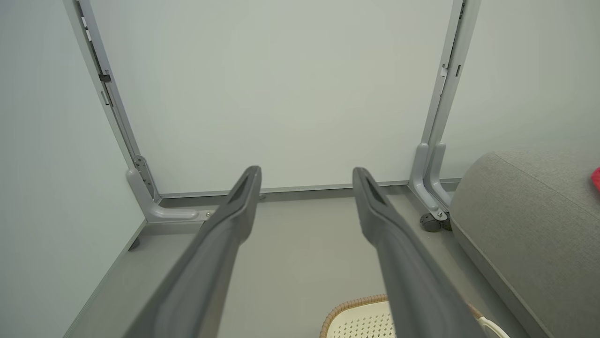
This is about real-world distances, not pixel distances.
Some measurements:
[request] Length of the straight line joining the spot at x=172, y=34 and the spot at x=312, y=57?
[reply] 374mm.
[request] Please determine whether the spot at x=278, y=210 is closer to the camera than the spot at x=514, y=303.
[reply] No.
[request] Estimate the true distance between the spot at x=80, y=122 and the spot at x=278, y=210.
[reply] 611mm.
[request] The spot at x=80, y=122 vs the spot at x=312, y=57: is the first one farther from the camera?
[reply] No.
